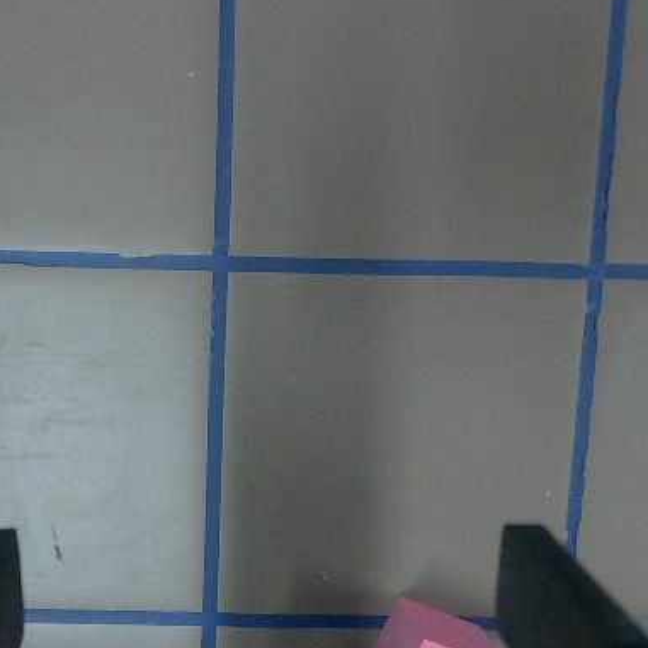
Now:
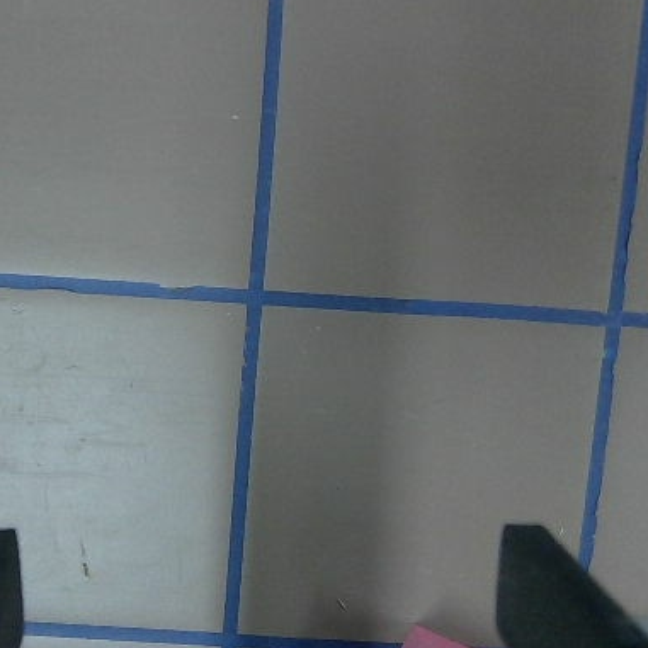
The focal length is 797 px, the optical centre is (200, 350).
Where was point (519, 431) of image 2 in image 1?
[501, 392]
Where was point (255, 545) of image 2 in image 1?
[232, 520]
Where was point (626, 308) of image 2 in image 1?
[609, 260]
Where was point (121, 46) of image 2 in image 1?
[68, 3]
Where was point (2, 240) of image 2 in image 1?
out of view
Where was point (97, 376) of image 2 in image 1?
[60, 353]
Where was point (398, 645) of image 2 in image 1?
[384, 617]
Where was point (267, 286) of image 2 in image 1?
[233, 251]
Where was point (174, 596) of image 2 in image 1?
[150, 576]
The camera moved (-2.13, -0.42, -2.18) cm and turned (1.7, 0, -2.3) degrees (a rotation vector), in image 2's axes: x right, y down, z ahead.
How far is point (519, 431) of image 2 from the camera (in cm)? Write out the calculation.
In image 1: (501, 392)
Lens distortion: small
Without the rotation = (501, 392) rotated by (-1.7, 0, 2.3) degrees = (499, 428)
Shift in x = 499 - 519 = -20 px
Pixels from centre = 499 - 200 = 299 px
Depth = (focal length × move right - pixels from centre × move ahead) / shift = (797 × (-2.13) - 299 × (-2.18)) / (-20) = (-1697.61 - (-651.82)) / (-20) = -1045.79 / (-20) = 52.3 cm
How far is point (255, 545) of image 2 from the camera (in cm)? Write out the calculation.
In image 1: (232, 520)
Lens distortion: small
Without the rotation = (232, 520) rotated by (-1.7, 0, 2.3) degrees = (225, 546)
Shift in x = 225 - 255 = -30 px
Pixels from centre = 225 - 200 = 25 px
Depth = (focal length × move right - pixels from centre × move ahead) / shift = (797 × (-2.13) - 25 × (-2.18)) / (-30) = (-1697.61 - (-54.5)) / (-30) = -1643.11 / (-30) = 54.8 cm
